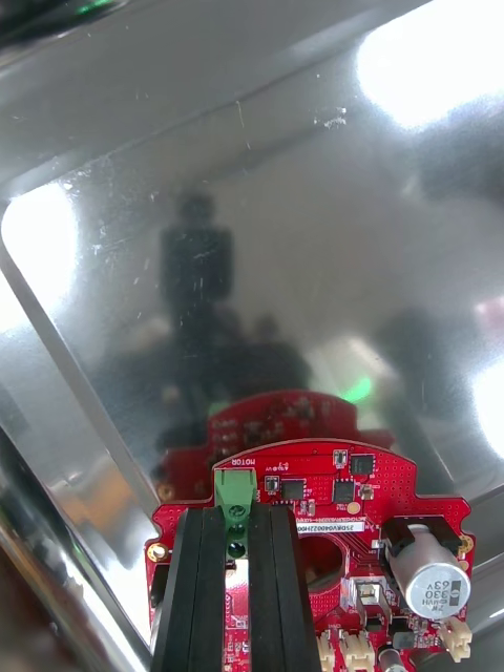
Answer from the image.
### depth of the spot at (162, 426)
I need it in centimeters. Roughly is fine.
Roughly 12 cm.

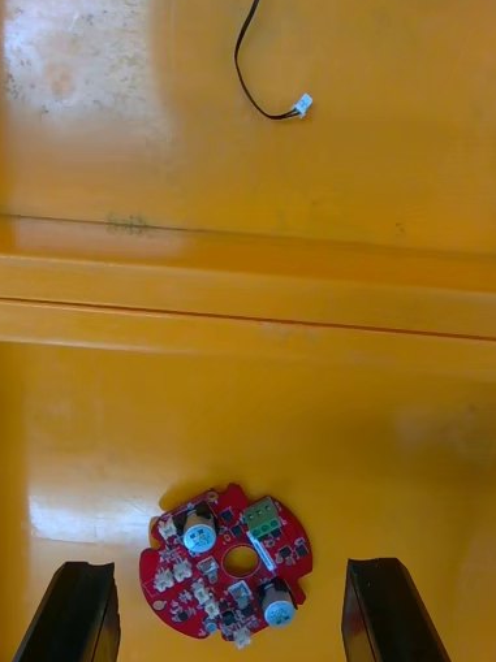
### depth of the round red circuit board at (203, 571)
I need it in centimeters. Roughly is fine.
Roughly 27 cm.

